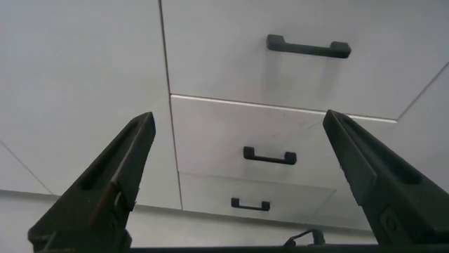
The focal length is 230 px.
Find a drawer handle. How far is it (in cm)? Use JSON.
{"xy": [339, 50], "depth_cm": 28.3}
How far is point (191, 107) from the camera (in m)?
0.385
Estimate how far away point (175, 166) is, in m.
0.521
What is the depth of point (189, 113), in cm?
39.6
